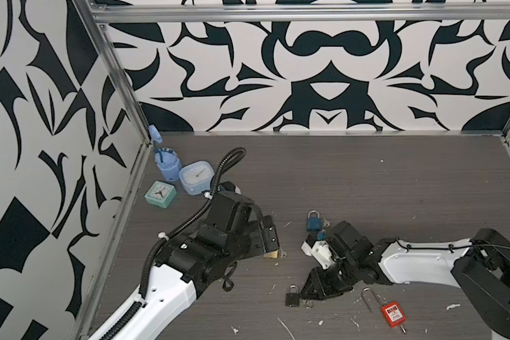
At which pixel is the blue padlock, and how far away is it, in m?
(313, 224), 1.017 m
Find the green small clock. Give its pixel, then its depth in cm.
(160, 193), 105.7 cm
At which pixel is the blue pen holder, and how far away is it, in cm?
(169, 162), 106.1 cm
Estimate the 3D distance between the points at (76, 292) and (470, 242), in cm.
89.9
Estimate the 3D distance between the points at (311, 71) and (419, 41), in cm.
30.8
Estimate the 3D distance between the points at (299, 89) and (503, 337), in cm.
85.2
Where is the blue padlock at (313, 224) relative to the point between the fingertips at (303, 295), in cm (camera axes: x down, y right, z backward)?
-14.7, 2.3, -12.5
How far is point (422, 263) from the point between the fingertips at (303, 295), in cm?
37.5
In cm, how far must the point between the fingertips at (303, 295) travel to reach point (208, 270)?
40.2
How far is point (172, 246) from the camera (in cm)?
54.7
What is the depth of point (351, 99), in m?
1.180
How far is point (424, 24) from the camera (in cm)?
100.4
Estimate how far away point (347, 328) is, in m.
0.862
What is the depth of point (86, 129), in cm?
97.0
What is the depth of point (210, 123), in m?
1.257
